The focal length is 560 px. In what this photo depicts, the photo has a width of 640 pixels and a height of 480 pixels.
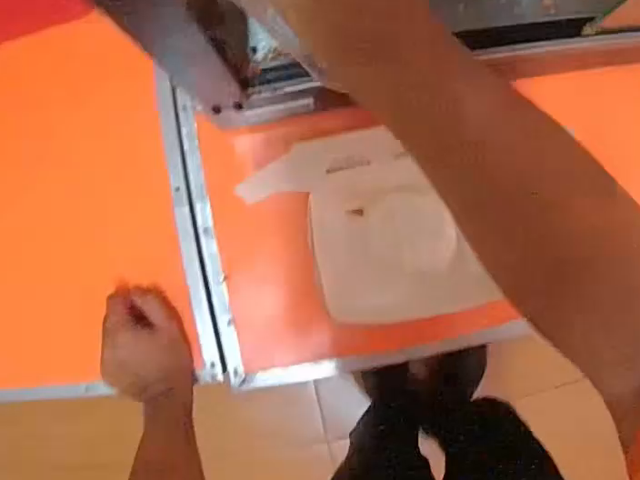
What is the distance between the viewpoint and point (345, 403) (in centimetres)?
143.8

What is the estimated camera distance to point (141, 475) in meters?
0.437

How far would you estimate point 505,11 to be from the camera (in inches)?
16.39

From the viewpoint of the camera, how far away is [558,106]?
1.929ft

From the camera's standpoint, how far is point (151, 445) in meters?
0.461

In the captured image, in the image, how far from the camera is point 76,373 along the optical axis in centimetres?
60.5
